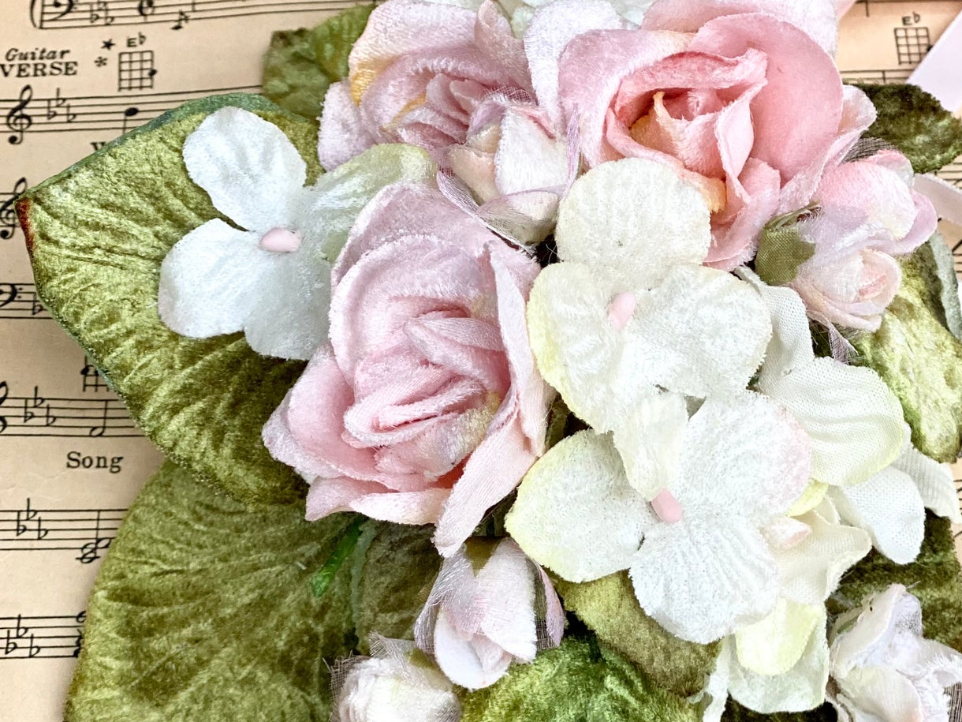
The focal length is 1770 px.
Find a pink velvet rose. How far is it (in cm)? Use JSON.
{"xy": [419, 372], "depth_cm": 27.4}
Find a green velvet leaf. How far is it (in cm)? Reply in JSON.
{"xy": [117, 299], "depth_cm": 30.5}
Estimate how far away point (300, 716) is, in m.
0.334
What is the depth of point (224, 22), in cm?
39.1
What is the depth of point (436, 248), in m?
0.273
